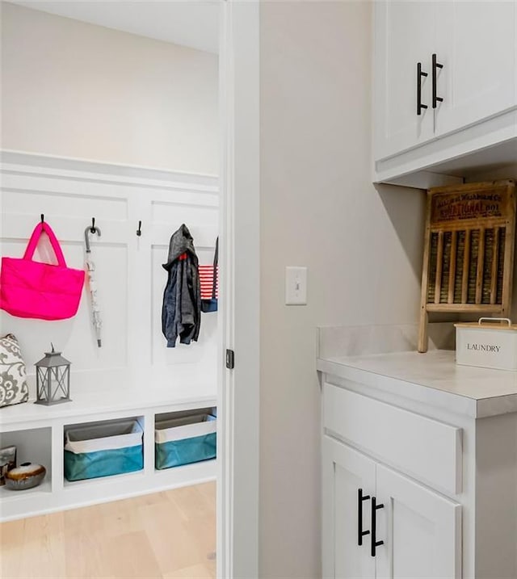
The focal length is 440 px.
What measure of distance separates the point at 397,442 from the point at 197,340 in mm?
2081

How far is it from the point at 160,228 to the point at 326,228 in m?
1.77

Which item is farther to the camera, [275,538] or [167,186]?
[167,186]

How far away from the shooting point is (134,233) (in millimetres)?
2873

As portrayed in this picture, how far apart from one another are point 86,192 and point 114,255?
425 millimetres

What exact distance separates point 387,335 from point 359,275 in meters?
0.24

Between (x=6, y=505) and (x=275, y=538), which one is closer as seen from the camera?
(x=275, y=538)

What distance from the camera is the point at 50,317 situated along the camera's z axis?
260 centimetres

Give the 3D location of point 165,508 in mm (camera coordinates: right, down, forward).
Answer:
(-507, 1190, 2379)

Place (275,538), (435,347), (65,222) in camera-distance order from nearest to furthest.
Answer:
(275,538) → (435,347) → (65,222)

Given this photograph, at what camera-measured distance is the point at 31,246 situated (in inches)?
101

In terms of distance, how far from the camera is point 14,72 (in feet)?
8.48

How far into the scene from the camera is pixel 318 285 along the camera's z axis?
1420 millimetres

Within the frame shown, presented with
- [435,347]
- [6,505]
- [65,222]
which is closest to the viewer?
[435,347]

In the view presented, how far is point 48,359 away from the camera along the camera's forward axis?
2.51 metres

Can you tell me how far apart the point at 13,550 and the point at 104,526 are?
15.7 inches

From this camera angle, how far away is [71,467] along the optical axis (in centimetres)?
241

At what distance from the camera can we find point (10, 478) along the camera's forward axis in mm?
2303

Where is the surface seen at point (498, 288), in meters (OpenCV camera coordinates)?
(0.75, 0.00, 1.38)

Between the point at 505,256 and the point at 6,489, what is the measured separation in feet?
8.51

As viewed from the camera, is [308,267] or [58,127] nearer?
[308,267]

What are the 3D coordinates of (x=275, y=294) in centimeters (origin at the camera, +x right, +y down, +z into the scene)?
(5, 2, 136)

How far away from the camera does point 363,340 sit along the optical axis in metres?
1.48
